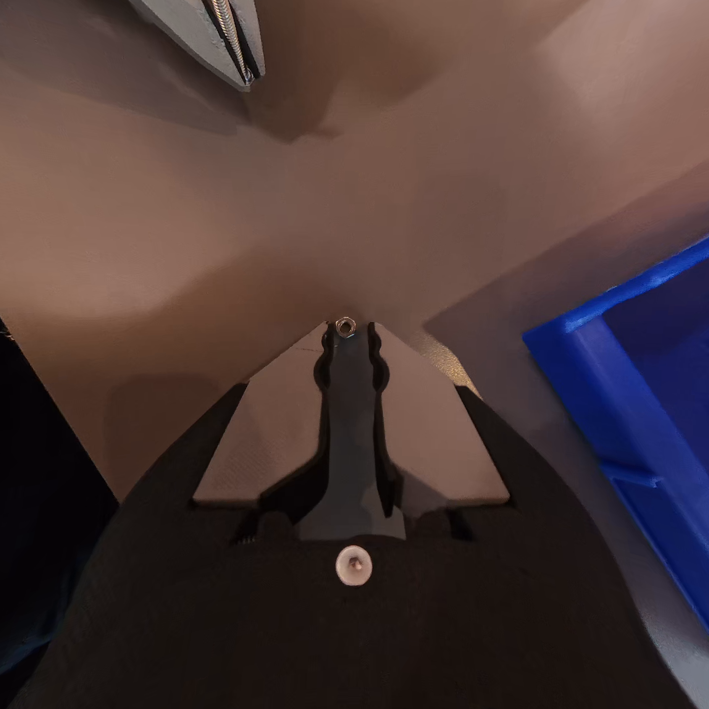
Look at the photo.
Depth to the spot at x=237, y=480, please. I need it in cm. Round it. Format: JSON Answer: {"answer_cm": 7}
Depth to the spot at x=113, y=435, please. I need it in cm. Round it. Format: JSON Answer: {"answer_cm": 14}
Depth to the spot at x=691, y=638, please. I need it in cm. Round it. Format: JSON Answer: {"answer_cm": 15}
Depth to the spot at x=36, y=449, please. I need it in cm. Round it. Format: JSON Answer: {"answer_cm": 22}
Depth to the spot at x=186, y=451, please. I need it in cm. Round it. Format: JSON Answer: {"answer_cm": 7}
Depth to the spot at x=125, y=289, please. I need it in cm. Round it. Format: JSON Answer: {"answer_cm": 15}
